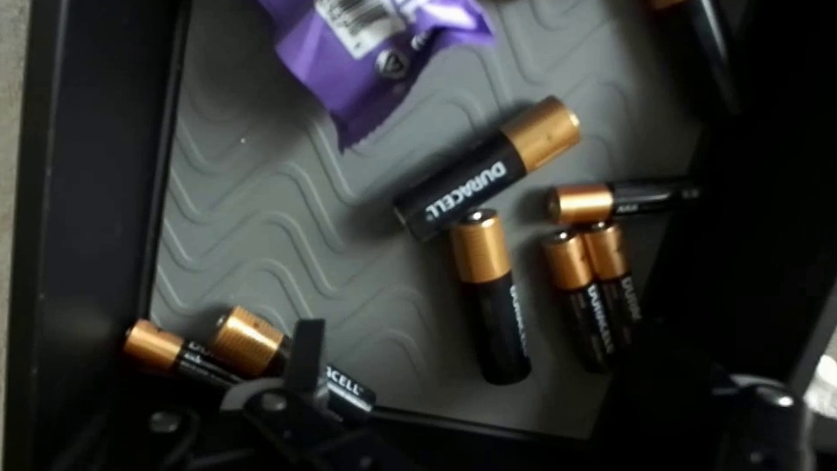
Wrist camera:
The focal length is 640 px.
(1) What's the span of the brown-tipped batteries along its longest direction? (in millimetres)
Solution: Approx. 49 millimeters.
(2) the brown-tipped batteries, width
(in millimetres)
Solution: Approx. 12 millimeters.
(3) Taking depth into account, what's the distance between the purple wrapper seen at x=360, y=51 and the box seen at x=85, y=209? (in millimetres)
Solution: Approx. 67 millimeters.
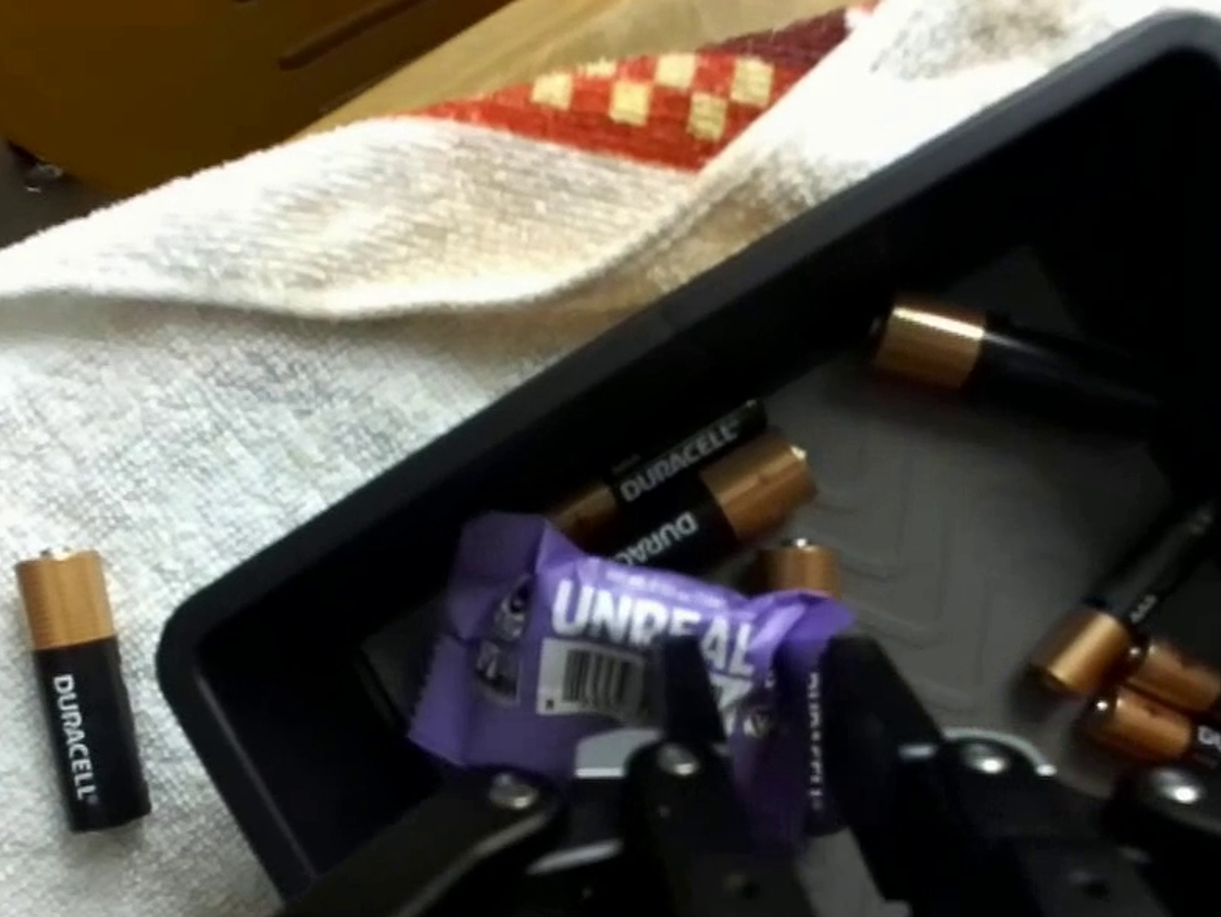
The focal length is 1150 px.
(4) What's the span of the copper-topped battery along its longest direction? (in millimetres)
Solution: Approx. 47 millimeters.
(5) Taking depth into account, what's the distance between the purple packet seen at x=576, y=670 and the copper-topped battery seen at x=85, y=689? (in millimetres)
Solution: Approx. 88 millimeters.
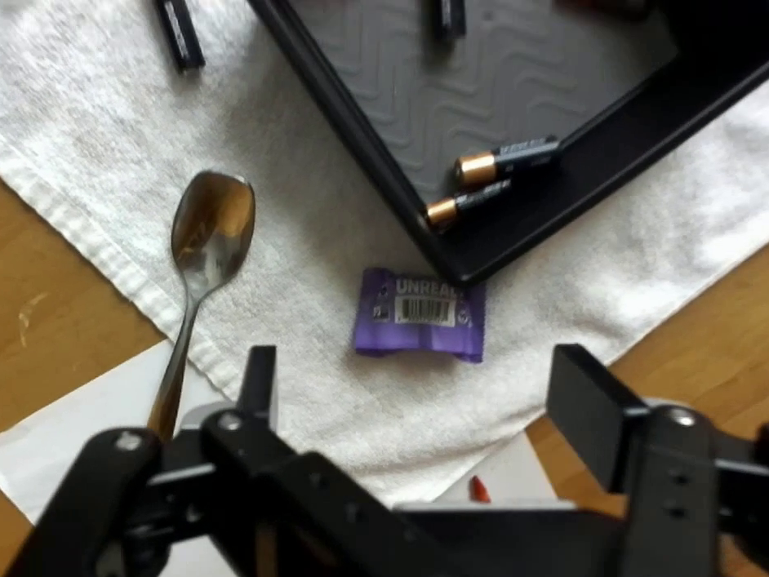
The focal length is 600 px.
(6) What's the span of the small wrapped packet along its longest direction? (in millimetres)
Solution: Approx. 69 millimeters.
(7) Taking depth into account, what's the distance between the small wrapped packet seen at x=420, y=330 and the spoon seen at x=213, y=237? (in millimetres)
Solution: Approx. 119 millimeters.
